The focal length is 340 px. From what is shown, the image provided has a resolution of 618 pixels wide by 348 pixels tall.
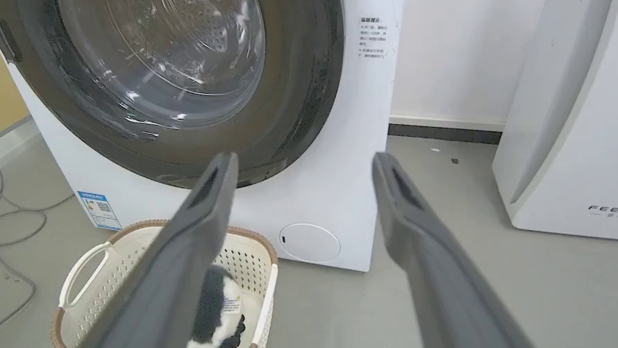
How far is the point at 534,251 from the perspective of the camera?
0.72m

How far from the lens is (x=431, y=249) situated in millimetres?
79

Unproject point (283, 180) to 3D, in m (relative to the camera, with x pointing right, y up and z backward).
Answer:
(-0.040, -0.009, -0.546)

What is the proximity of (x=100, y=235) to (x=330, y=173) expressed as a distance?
59.5 cm

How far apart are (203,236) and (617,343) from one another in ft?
2.53

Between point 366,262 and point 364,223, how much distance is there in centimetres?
10.8

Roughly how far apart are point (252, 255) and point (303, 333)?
0.16 m

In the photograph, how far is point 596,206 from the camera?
66.0cm

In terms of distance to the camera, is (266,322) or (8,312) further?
(8,312)

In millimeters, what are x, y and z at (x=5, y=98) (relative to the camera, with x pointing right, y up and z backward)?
(-951, 234, -996)

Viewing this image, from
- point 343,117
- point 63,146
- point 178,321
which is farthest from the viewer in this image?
point 63,146

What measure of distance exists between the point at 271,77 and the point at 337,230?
301 mm

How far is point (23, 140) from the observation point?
1098mm

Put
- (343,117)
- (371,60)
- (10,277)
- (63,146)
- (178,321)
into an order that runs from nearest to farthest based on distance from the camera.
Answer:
(178,321)
(371,60)
(343,117)
(63,146)
(10,277)

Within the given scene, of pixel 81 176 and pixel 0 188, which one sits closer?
pixel 81 176

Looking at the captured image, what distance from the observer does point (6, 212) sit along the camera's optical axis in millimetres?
851

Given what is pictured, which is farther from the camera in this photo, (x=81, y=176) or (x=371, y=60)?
(x=81, y=176)

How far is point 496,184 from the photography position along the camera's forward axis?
0.88m

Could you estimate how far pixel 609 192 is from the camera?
0.63m

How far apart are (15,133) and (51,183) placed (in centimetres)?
31.6

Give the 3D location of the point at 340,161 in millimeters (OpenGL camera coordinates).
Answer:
(46, 19, -500)

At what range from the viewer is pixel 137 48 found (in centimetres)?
49.8

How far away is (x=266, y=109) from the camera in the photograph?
0.44m
